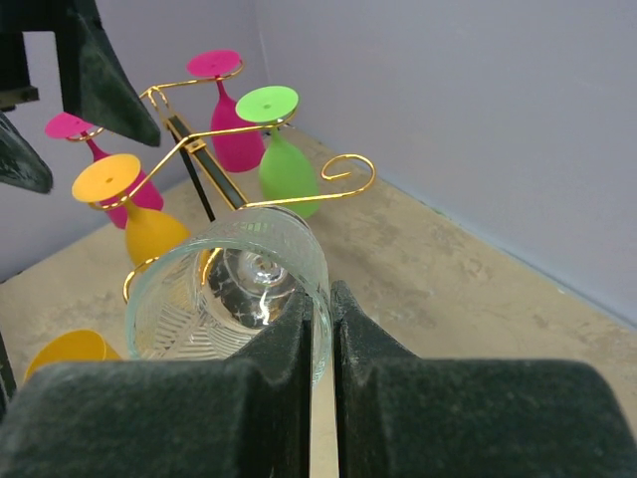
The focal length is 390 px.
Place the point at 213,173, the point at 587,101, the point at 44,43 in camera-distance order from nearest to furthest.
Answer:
the point at 213,173, the point at 587,101, the point at 44,43

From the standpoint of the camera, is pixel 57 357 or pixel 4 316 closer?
pixel 57 357

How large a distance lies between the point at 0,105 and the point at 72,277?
1.842ft

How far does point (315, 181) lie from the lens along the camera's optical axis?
21.88 inches

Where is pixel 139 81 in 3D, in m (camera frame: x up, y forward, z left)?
(0.314, 0.746, 0.357)

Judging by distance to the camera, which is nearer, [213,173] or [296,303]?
[296,303]

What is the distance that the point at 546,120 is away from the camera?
0.499 m

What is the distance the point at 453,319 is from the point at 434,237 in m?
0.163

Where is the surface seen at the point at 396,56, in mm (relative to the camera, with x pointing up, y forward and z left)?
(302, 624, -115)

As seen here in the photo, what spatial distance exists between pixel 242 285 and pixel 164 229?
33.6 centimetres

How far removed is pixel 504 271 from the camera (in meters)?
0.621

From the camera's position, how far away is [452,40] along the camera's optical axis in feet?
1.762

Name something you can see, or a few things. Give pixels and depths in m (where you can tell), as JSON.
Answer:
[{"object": "green glass", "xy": [284, 149]}, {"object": "bowl", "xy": [229, 289], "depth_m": 0.176}]

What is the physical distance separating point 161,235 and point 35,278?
17.05 inches

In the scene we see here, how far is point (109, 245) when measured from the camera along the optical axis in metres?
0.758

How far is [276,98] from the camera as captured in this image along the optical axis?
470 millimetres

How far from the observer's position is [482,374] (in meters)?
0.034

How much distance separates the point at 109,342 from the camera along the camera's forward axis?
61.2 centimetres
